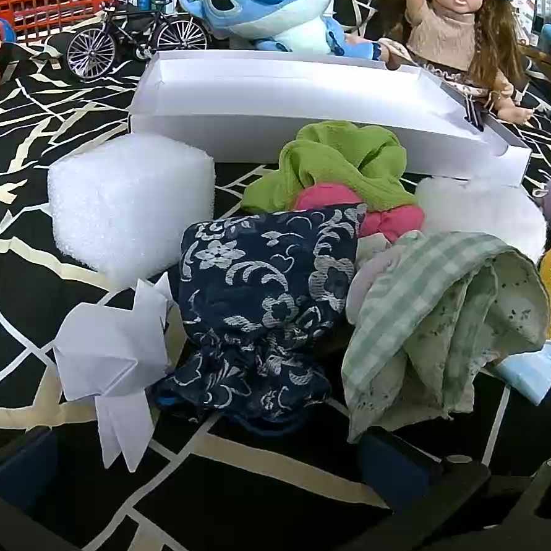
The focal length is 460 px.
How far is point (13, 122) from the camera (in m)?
0.371
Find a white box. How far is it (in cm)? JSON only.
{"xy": [243, 122], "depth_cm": 27.3}
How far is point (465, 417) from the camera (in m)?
0.160
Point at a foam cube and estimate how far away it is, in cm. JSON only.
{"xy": [122, 200], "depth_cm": 18.2}
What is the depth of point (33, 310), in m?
0.195
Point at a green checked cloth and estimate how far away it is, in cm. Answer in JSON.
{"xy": [462, 301], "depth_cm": 11.6}
